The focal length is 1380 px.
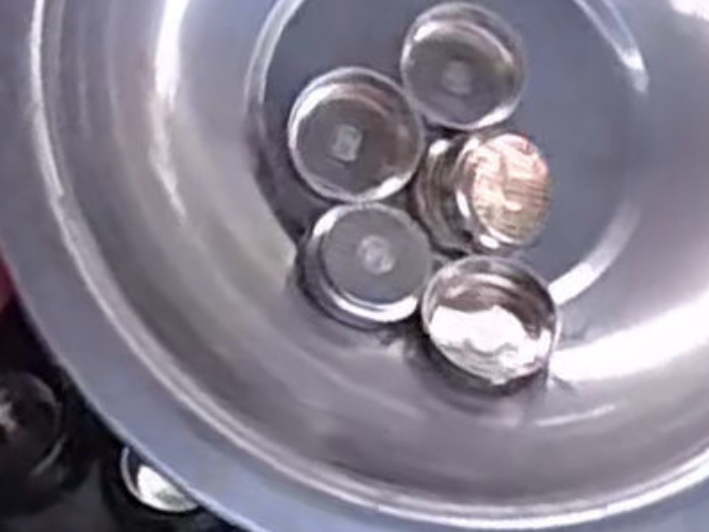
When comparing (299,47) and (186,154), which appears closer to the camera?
(186,154)

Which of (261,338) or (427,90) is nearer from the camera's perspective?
(261,338)

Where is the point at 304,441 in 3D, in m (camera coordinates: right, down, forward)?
(-0.014, 0.050, 0.403)

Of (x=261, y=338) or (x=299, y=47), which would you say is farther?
(x=299, y=47)

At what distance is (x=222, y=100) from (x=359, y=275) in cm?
7.3

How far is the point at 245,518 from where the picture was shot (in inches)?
14.98

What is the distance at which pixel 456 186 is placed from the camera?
0.47m

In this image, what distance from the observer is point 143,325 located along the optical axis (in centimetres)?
39.9

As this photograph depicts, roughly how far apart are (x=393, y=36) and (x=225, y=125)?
0.08m

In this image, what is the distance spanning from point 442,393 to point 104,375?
10.6cm

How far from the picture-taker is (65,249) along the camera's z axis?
1.307ft

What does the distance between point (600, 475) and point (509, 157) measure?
11.7 cm

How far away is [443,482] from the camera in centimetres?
40.6

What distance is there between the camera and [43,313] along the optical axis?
38.7 cm

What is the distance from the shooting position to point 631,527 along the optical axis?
0.40 metres

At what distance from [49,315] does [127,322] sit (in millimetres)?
22

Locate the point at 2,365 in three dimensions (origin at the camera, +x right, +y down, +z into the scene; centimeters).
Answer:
(-14.6, 4.0, 59.9)

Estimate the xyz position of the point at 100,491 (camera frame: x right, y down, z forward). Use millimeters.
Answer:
(-101, 90, 576)

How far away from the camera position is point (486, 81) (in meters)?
0.49

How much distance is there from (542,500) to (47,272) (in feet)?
0.51

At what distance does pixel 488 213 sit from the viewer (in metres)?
0.47
